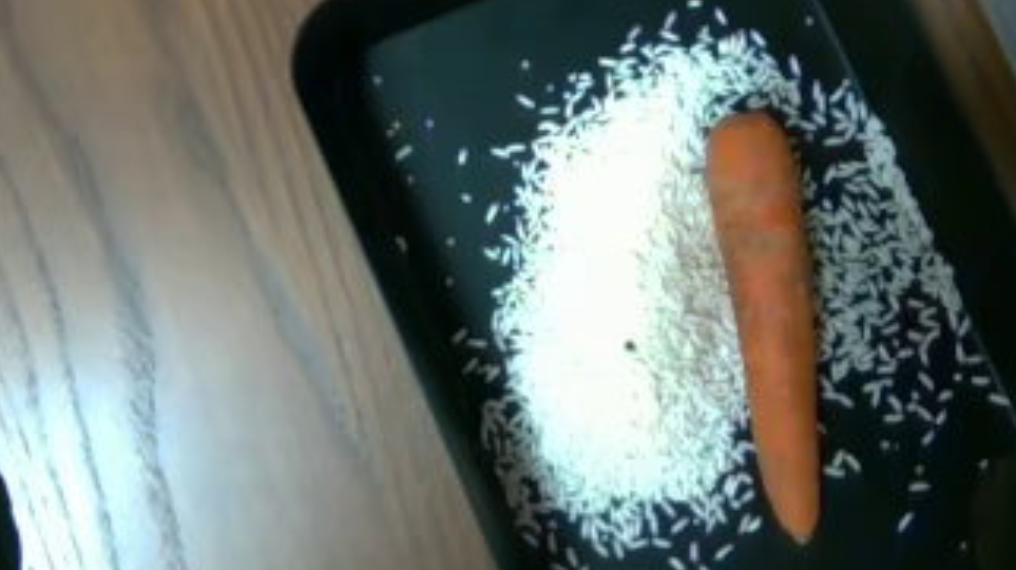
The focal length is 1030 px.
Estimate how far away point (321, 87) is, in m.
0.345
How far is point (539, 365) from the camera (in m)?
0.338
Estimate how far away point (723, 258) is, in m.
0.344
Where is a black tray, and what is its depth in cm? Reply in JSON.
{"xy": [495, 14], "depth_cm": 35.4}
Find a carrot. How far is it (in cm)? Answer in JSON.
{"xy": [754, 178], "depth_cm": 32.5}
